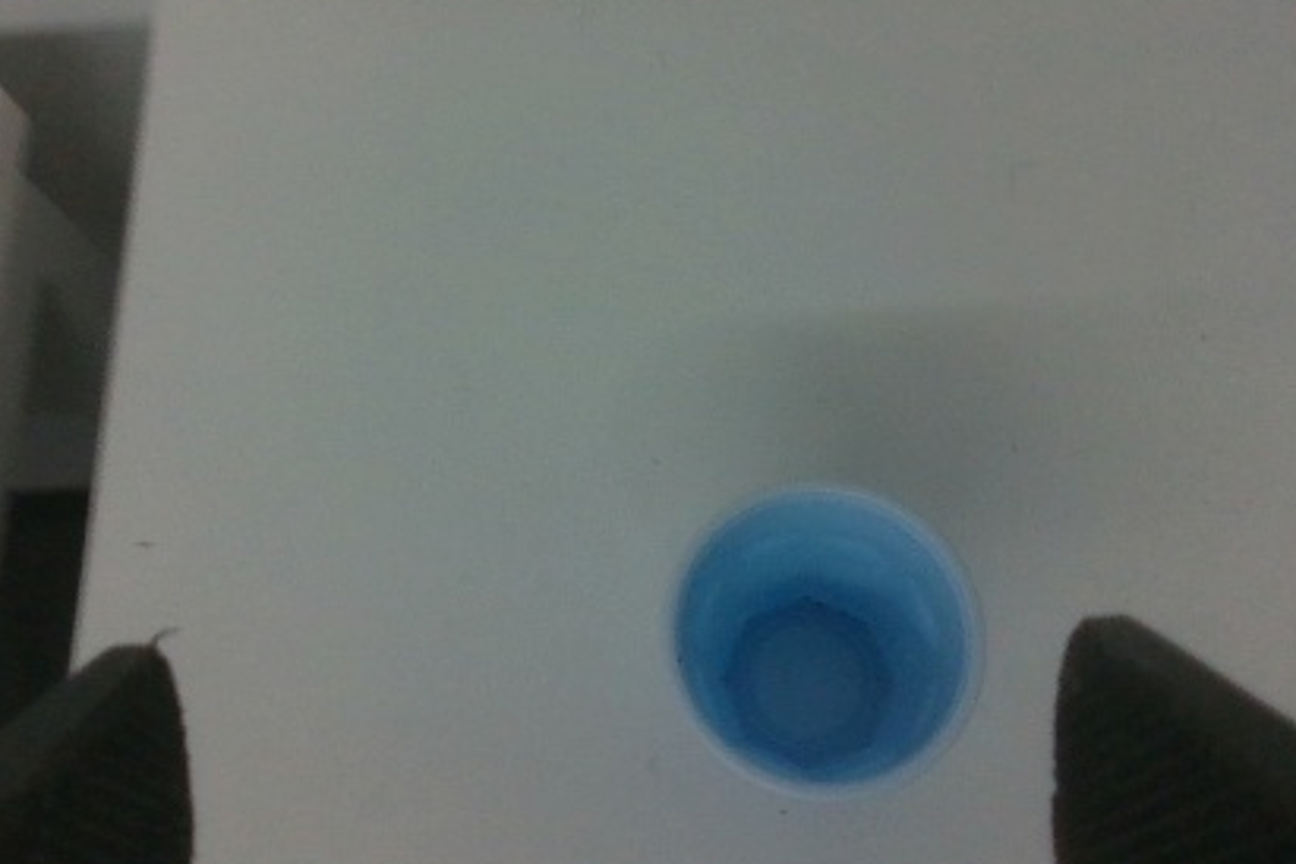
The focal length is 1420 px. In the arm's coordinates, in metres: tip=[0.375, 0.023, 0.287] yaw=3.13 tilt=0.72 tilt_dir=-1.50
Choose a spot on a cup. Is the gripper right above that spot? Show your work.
Cup: at (824, 635)
Spot straight below the gripper: (691, 820)
Error right in the image ~ 0.039 m
Error up in the image ~ 0.047 m
Image right, in the arm's axes = (cos(yaw), sin(yaw)) = (cos(3.13), sin(3.13)) = (-1.000, 0.012)
Image up, in the arm's axes = (-sin(yaw), cos(yaw)) = (-0.012, -1.000)
Move = error right * image right + error up * image up = 0.039 * (-1.000, 0.012) + 0.047 * (-0.012, -1.000) = (-0.040, -0.047) m
Target = tip + move = (0.375, 0.023) + (-0.040, -0.047) = (0.335, -0.024) m
Length of the move = sqrt((-0.040)**2 + (-0.047)**2) = 0.062 m
Lined up (within 0.02 m)? 0.062 >= 0.02, so no
